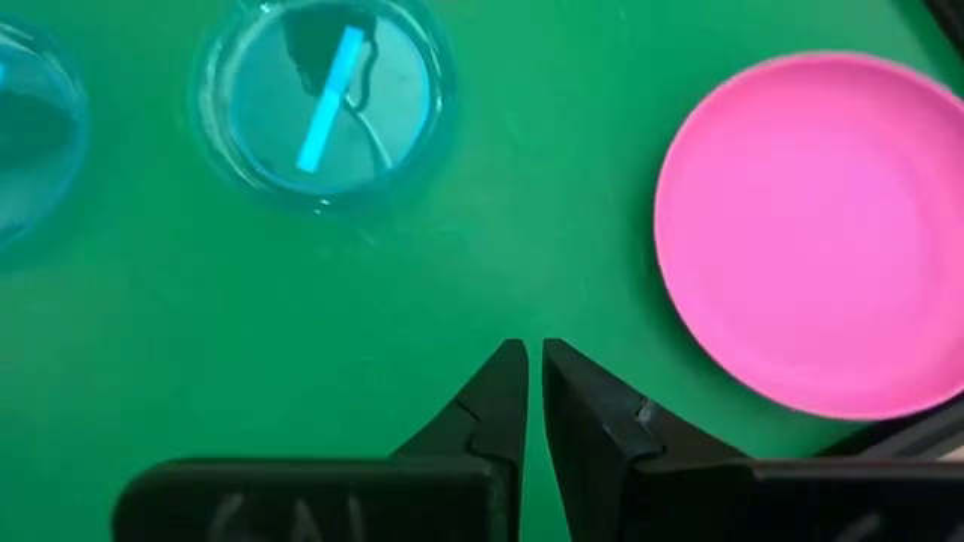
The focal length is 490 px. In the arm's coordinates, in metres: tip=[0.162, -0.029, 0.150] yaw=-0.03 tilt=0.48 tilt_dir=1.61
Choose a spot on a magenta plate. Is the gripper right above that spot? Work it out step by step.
Magenta plate: at (821, 226)
Where the gripper would land: (513, 344)
Offset right in the image ≈ 0.172 m
Offset up in the image ≈ 0.065 m
Image right, in the arm's axes = (cos(yaw), sin(yaw)) = (cos(-0.03), sin(-0.03)) = (1.000, -0.030)
Image up, in the arm's axes = (-sin(yaw), cos(yaw)) = (0.030, 1.000)
Move = offset right * image right + offset up * image up = 0.172 * (1.000, -0.030) + 0.065 * (0.030, 1.000) = (0.174, 0.060) m
Goal = tip + move = (0.162, -0.029) + (0.174, 0.060) = (0.336, 0.031) m
Length of the move = sqrt(0.174^2 + 0.060^2) = 0.184 m
Lined up (within 0.02 m)? 0.184 >= 0.02, so no
